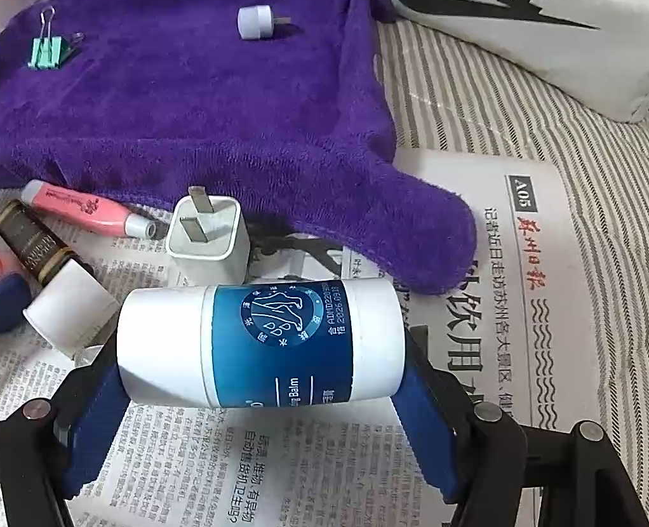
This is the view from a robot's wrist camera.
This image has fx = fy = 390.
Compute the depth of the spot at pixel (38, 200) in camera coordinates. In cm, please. 16.0 centimeters
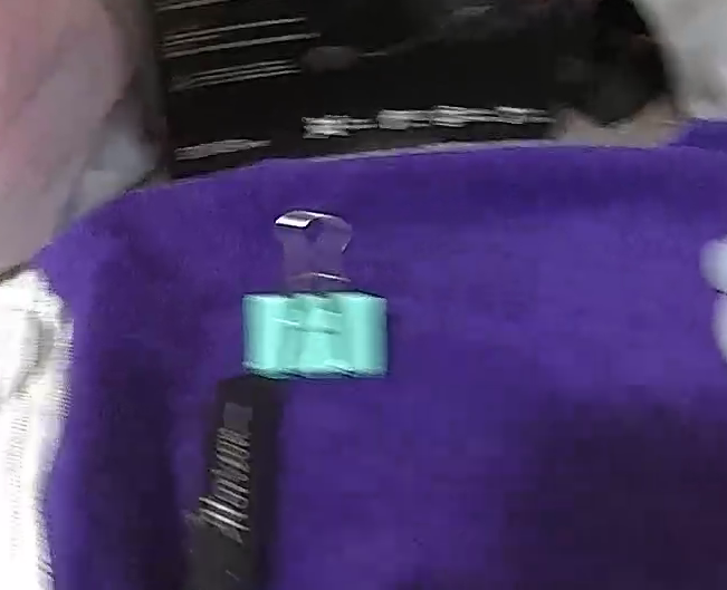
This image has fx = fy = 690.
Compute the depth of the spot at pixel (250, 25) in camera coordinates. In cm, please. 29.5 centimeters
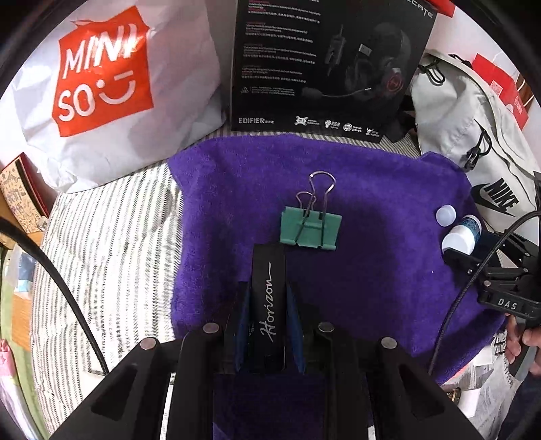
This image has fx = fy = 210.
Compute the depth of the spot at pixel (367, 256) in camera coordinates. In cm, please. 15.1 centimeters
